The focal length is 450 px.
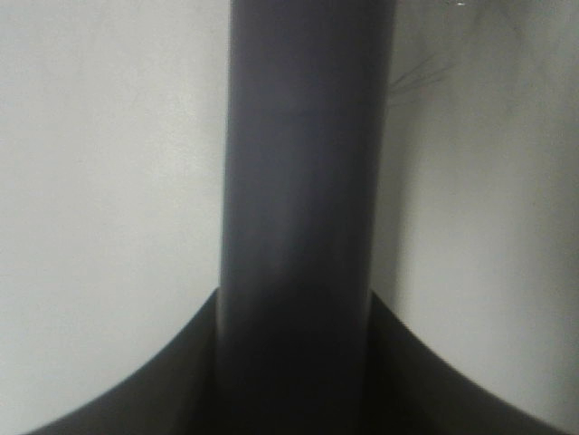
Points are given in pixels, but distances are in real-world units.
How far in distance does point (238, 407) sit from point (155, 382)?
2.1cm

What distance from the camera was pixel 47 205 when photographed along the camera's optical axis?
199 mm

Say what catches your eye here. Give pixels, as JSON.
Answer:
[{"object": "brush handle", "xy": [303, 208]}]

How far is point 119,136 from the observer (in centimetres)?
19.0

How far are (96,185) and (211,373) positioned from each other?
0.14 meters

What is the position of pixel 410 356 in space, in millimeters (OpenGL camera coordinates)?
(22, -28, -83)

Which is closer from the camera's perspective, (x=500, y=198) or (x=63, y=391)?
(x=500, y=198)

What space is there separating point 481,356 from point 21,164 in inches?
8.93

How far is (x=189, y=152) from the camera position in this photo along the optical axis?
0.627 feet

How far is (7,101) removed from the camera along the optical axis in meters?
0.19

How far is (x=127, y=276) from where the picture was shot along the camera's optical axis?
210 millimetres

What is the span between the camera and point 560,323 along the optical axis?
0.704 feet

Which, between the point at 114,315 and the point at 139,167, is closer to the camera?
the point at 139,167

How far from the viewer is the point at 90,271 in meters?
0.21

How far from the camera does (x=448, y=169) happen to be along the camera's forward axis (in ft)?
0.63

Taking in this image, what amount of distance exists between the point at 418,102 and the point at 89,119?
135mm

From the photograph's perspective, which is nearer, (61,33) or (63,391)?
(61,33)

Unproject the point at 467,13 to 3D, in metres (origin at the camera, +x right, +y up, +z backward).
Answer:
(0.068, 0.072, -0.174)
